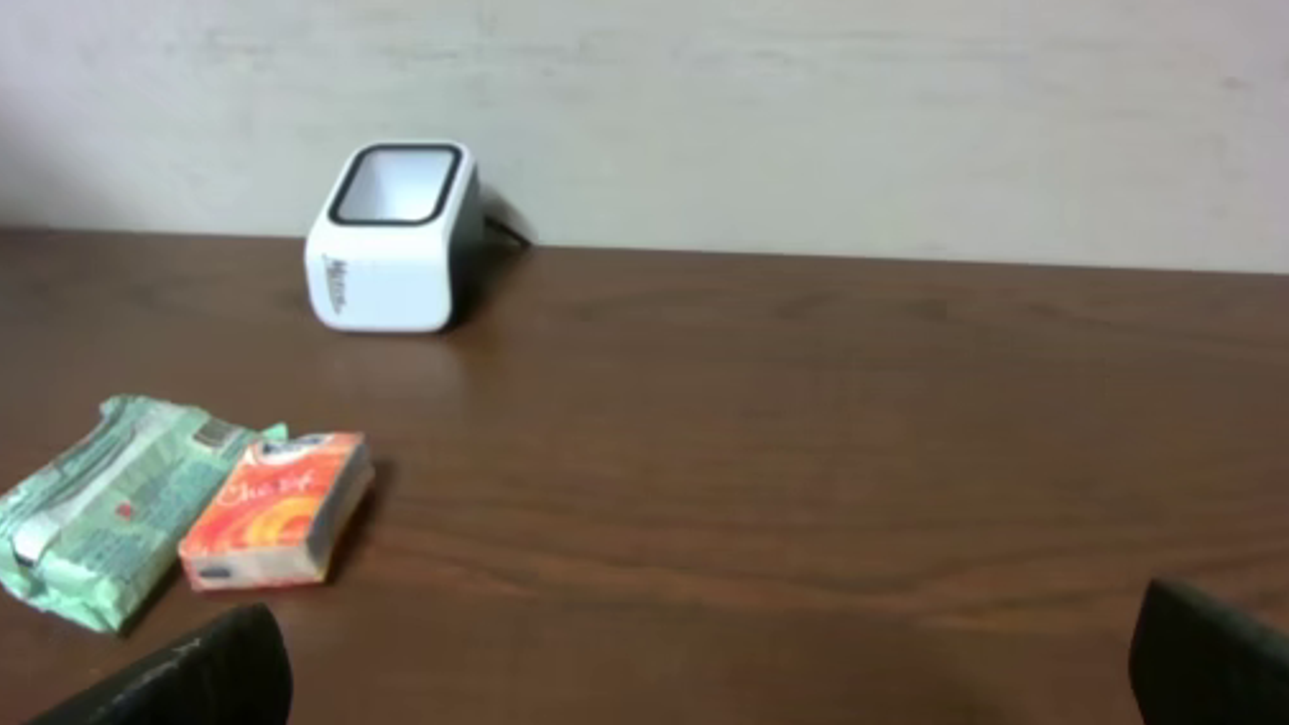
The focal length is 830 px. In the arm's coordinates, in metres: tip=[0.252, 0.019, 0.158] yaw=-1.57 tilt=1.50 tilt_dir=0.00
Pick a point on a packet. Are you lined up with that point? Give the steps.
Packet: pixel (93, 506)
Spot straight below the gripper: below the picture
Gap right in the picture: about -0.240 m
Gap up in the picture: about 0.191 m
Picture right, in the arm's axes = (cos(yaw), sin(yaw)) = (cos(-1.57), sin(-1.57)) = (0.001, -1.000)
Picture up, in the arm's axes = (-sin(yaw), cos(yaw)) = (1.000, 0.001)
Move = gap right * picture right + gap up * picture up = -0.240 * (0.001, -1.000) + 0.191 * (1.000, 0.001) = (0.191, 0.240) m
Target = tip + move = (0.252, 0.019) + (0.191, 0.240) = (0.443, 0.259) m
Length of the move = sqrt(0.191^2 + 0.240^2) = 0.307 m
Lined up (within 0.02 m)? 0.307 >= 0.02, so no
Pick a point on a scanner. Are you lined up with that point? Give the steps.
Scanner: pixel (396, 238)
Spot straight below the gripper: below the picture
Gap right in the picture: about -0.177 m
Gap up in the picture: about 0.394 m
Picture right, in the arm's axes = (cos(yaw), sin(yaw)) = (cos(-1.57), sin(-1.57)) = (0.001, -1.000)
Picture up, in the arm's axes = (-sin(yaw), cos(yaw)) = (1.000, 0.001)
Move = gap right * picture right + gap up * picture up = -0.177 * (0.001, -1.000) + 0.394 * (1.000, 0.001) = (0.394, 0.177) m
Target = tip + move = (0.252, 0.019) + (0.394, 0.177) = (0.646, 0.196) m
Length of the move = sqrt(0.394^2 + 0.177^2) = 0.432 m
Lined up (within 0.02 m)? 0.432 >= 0.02, so no
